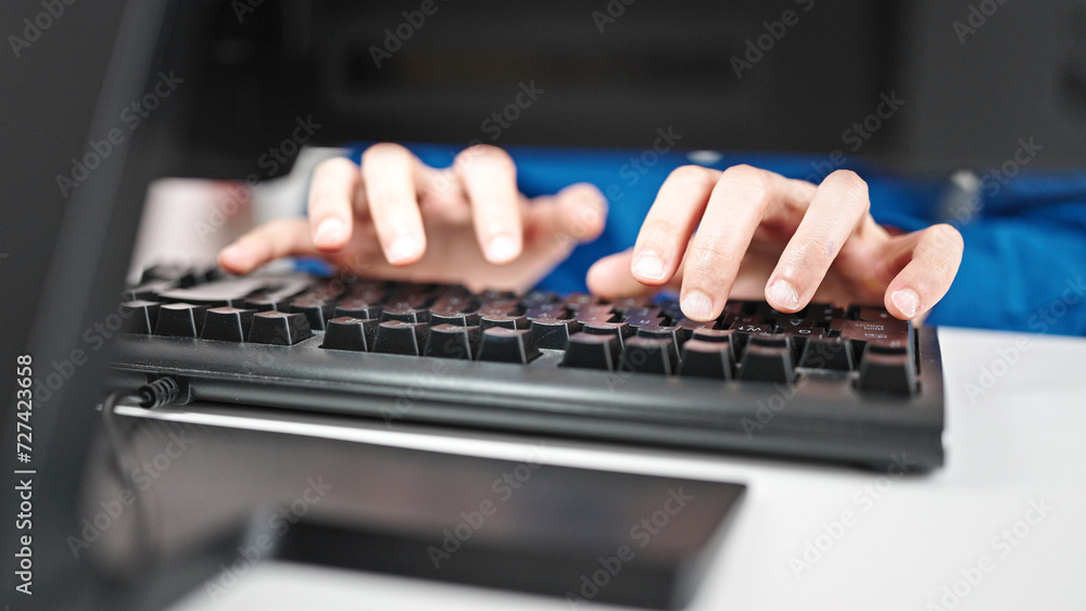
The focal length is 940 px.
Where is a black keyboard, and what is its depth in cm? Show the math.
Position in the image: (550, 366)
Edges: (126, 327), (941, 398)
Apparent size = sqrt((941 - 126)^2 + (398 - 327)^2) = 818 px
Physical size: about 30.0 cm
Distance from the camera = focal length * physical size / apparent size = 940 * 30.0 / 818 = 34.5 cm
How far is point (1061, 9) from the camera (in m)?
0.433
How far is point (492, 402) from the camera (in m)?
0.332
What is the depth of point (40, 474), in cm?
24.9
